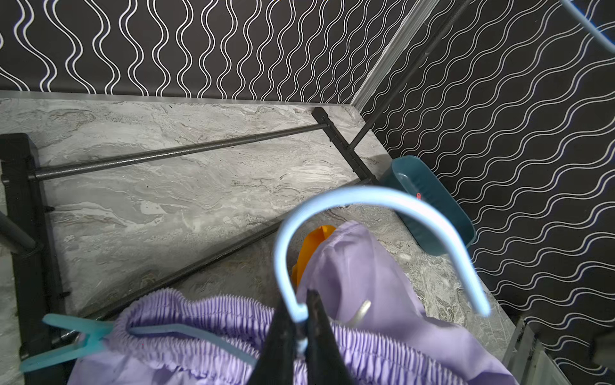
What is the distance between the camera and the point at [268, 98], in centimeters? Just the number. 61.7
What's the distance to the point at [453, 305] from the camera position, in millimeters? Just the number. 464
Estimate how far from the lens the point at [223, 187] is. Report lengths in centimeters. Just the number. 38.4
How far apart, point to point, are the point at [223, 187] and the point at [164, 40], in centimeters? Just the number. 28.0
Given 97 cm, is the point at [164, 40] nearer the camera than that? Yes
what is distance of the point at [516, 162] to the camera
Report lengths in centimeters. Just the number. 49.5
